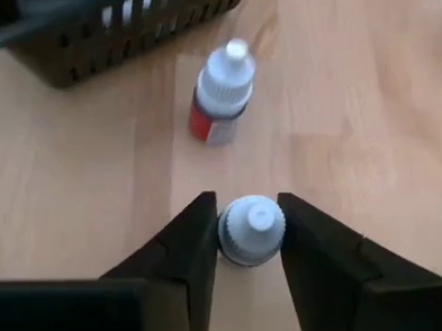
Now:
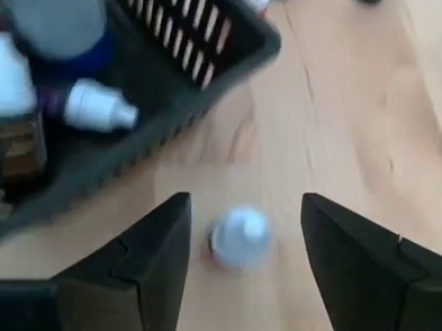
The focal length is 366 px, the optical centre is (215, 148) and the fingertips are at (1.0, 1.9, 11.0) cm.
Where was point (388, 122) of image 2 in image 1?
[409, 40]
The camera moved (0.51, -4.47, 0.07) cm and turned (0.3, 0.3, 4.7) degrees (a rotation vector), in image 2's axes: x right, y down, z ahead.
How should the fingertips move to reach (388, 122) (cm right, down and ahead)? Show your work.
Same point in image 1: (409, 40)
Lens distortion: small
Corrected for the turn = (409, 40) rotated by (-0.3, -0.3, -4.7) degrees = (397, 27)
Parallax in y = 27 - 122 = -95 px
Pixels from centre = 27 - 148 = -121 px
Depth = (focal length · move down - pixels from centre · move ahead) / parallax = (366 · (-4.47) - (-121) · 0.07) / (-95) = (-1636.02 - (-8.47)) / (-95) = -1627.55 / (-95) = 17.1 cm
Right of the camera = (x - centre x) · depth / focal length = (388 - 215) · 17.1 / 366 = 8.1 cm
Down from the camera = (y - centre y) · depth / focal length = (122 - 148) · 17.1 / 366 = -1.2 cm
Offset = (right, down, depth) - fingertips = (8.1, -1.2, 17.1) - (1.0, 1.9, 11.0) = (7.1, -3.1, 6.1) cm
If I closed now, would that point be between the fingertips? no
